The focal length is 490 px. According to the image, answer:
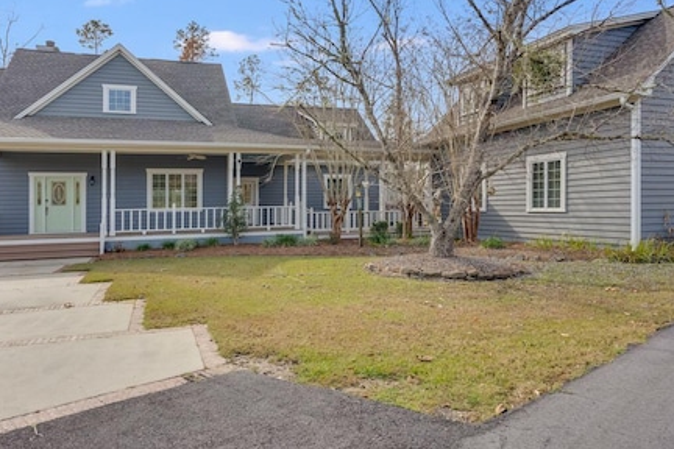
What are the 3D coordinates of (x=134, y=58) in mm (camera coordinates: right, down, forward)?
(-6897, -5663, 16100)

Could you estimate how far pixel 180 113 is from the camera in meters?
16.8

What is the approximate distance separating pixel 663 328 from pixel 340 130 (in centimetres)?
1171

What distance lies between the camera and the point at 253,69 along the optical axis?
2875 cm

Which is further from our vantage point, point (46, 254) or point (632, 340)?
point (46, 254)

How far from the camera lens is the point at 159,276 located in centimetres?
940

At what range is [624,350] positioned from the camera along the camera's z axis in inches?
190

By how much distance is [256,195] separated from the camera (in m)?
18.6

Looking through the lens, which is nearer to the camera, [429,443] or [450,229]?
[429,443]

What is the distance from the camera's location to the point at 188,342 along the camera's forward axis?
5100 millimetres

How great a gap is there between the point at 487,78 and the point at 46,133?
11642 millimetres

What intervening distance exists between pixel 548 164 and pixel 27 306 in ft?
43.1

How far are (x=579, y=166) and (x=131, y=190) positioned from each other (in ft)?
44.9

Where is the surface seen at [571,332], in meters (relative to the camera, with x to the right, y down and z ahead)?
(2.46, 1.13, 5.38)

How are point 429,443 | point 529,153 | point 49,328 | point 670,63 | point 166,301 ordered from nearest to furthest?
point 429,443
point 49,328
point 166,301
point 670,63
point 529,153

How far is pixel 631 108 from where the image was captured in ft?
34.7

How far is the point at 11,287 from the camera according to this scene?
8.59m

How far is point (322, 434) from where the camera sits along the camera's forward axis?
10.3 ft

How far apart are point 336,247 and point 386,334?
9106mm

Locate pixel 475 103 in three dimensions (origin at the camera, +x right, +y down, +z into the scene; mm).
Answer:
(3483, -3085, 12514)

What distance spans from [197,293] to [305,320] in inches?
99.2

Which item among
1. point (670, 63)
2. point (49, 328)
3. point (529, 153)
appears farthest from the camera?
point (529, 153)
